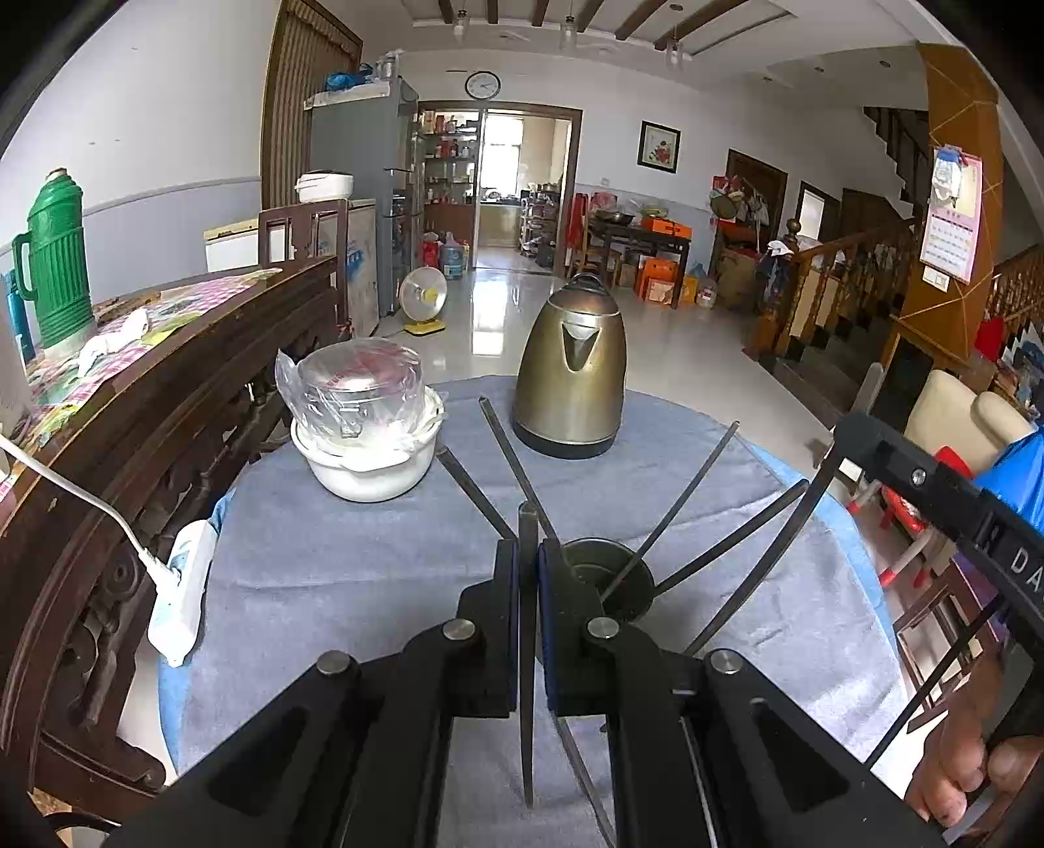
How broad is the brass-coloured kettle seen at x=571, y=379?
137 millimetres
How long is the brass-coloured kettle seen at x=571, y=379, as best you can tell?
251 millimetres
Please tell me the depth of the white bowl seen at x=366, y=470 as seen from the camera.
373 millimetres
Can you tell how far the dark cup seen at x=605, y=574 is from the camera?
296 millimetres
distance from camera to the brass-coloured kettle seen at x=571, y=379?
479 millimetres
